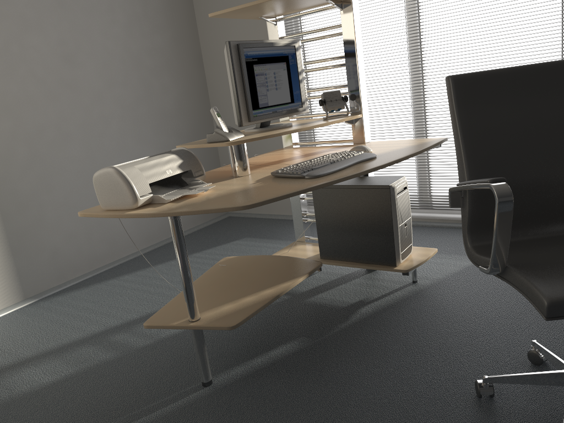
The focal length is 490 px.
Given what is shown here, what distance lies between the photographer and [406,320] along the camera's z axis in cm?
219

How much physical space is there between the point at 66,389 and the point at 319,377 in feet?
3.44

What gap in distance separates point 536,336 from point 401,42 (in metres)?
2.11

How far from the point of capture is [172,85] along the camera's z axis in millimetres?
3947

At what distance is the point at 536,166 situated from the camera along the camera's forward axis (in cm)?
153

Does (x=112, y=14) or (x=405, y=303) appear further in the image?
(x=112, y=14)

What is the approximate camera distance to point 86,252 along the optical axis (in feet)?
11.1

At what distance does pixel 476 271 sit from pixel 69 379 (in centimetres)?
205

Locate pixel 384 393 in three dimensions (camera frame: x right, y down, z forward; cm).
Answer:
(36, 64, 172)

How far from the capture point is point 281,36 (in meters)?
2.76

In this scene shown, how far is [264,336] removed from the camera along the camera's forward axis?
223 centimetres

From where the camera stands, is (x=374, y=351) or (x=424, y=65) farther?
(x=424, y=65)

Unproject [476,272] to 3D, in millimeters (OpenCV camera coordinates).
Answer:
(1030, 323, 2591)

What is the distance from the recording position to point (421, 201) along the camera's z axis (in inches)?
138

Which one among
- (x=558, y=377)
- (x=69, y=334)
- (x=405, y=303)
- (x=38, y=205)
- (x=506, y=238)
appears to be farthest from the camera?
(x=38, y=205)

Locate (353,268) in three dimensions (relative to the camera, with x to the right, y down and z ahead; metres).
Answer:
(0.42, 0.34, 2.88)

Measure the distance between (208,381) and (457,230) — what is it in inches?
81.8

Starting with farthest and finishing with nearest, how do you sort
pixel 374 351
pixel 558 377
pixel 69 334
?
pixel 69 334 → pixel 374 351 → pixel 558 377

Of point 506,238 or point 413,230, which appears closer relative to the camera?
point 506,238

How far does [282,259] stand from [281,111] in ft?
2.39

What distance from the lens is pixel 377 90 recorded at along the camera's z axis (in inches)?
136

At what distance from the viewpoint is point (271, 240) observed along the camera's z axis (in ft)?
11.8

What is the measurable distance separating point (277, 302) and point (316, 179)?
953 mm
